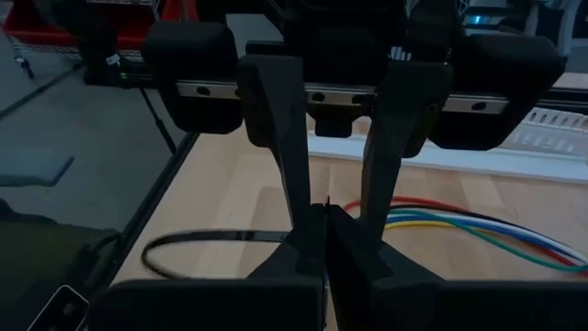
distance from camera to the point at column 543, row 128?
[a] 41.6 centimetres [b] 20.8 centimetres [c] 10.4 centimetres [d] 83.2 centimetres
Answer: a
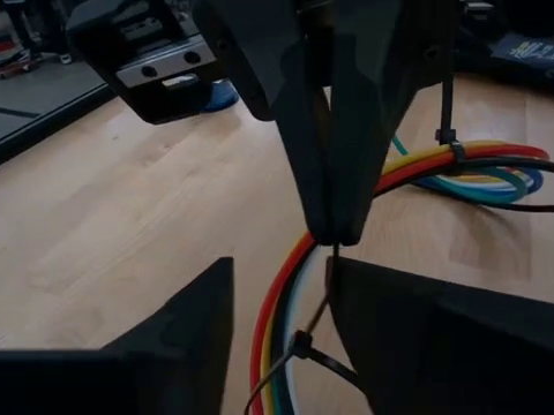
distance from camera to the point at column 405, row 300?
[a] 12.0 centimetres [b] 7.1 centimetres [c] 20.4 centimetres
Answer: b
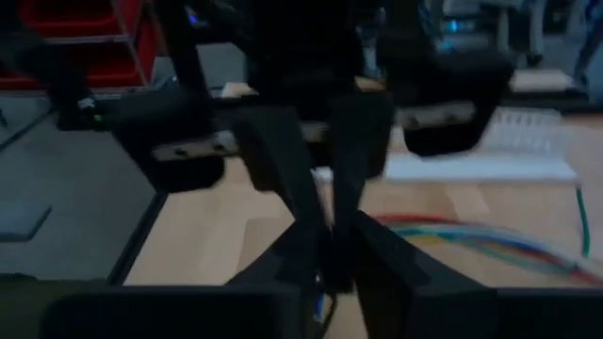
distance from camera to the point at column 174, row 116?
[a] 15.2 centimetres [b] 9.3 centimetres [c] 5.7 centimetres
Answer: a
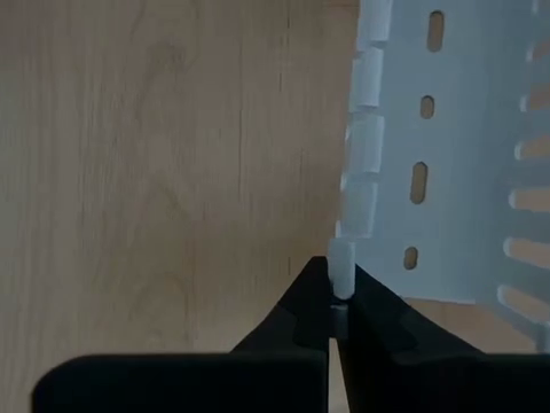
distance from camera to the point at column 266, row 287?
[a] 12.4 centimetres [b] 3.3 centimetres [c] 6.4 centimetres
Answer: a
